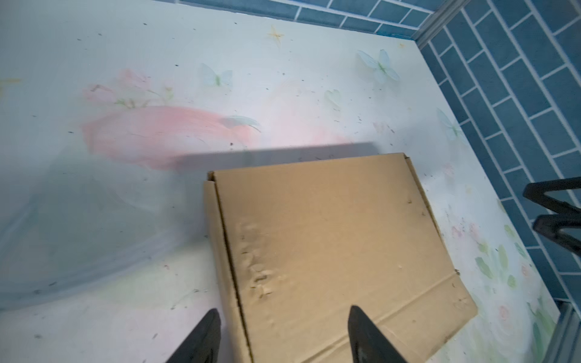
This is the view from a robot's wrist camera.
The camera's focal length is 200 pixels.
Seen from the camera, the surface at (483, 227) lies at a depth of 0.431 metres.
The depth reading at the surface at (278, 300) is 0.166 metres.
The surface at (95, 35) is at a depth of 0.226 metres.
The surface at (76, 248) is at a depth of 0.170 metres.
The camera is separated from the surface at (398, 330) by 0.200 metres.
